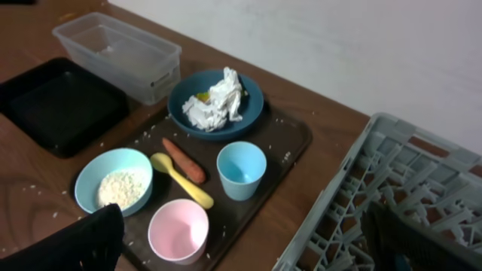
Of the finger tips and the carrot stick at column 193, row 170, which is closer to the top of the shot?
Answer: The carrot stick at column 193, row 170 is closer to the top edge than the finger tips.
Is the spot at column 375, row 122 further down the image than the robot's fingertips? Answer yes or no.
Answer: No.
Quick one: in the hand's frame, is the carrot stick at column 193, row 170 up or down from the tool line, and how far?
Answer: The gripper should go 16.5 centimeters down.
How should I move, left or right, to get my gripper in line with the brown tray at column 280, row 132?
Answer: Confirmed: right.
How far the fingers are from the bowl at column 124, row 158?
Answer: My estimate: 39.6 centimeters.
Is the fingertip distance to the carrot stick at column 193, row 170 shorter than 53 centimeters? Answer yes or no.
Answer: yes
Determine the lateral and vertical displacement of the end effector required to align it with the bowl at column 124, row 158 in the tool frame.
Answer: It's 20.5 centimeters left and 14.9 centimeters down in the gripper's frame.
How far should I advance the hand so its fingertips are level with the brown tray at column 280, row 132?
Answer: Still 40.9 centimeters.
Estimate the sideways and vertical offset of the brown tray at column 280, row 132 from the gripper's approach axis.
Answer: Go 8.7 centimeters right and 14.2 centimeters down.
